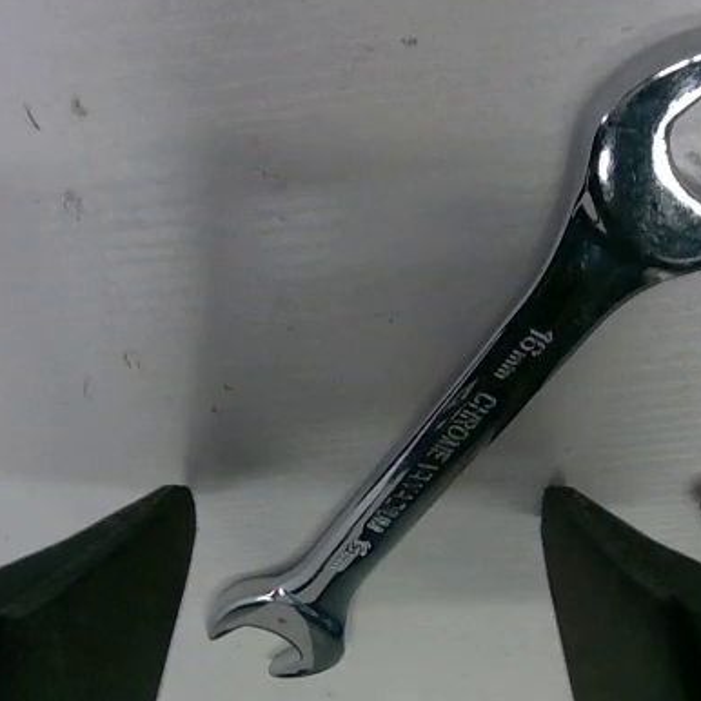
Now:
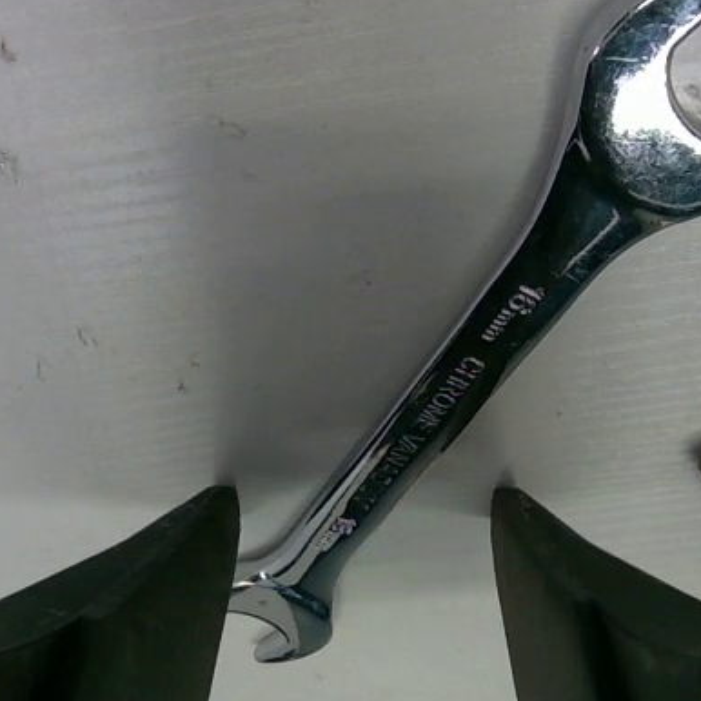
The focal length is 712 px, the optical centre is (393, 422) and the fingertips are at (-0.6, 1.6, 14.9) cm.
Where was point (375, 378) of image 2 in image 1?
[393, 409]
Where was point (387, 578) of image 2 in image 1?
[402, 595]
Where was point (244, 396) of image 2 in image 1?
[270, 420]
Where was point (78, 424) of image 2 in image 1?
[118, 438]
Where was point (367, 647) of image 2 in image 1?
[380, 665]
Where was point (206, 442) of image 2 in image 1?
[232, 460]
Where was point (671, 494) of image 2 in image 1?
[674, 532]
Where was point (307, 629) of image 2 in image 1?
[321, 646]
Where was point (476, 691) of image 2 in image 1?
out of view
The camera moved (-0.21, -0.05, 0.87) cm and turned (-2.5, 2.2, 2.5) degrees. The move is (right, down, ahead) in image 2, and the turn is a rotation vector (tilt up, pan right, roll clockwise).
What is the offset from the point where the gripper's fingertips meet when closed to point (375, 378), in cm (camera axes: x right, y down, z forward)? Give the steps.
Match in image 1: (393, 409)
Lens distortion: small, but there's too little parallax to triangulate reliably
Depth ~ 12.6 cm
Right of the camera = (x - centre x) * depth / focal length = (375 - 393) * 12.6 / 712 = -0.3 cm
Down from the camera = (y - centre y) * depth / focal length = (378 - 422) * 12.6 / 712 = -0.8 cm
From the fingertips = (right, down, depth) - fingertips = (-0.3, -0.8, 12.6) - (-0.6, 1.6, 14.9) = (0.3, -2.4, -2.3) cm
If I closed now, would that point be between the fingertips? no
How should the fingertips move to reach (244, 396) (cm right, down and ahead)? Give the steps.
Match in image 1: (270, 420)
Lens distortion: small
Corrected for the turn = (270, 420) rotated by (2.5, -2.2, -2.5) degrees = (241, 395)
Parallax in x = 241 - 244 = -3 px, too small to triangulate
Depth ~ 13.0 cm
Right of the camera = (x - centre x) * depth / focal length = (244 - 393) * 13.0 / 712 = -2.7 cm
Down from the camera = (y - centre y) * depth / focal length = (396 - 422) * 13.0 / 712 = -0.5 cm
From the fingertips = (right, down, depth) - fingertips = (-2.7, -0.5, 13.0) - (-0.6, 1.6, 14.9) = (-2.1, -2.1, -1.9) cm
If I closed now, would that point be between the fingertips? no
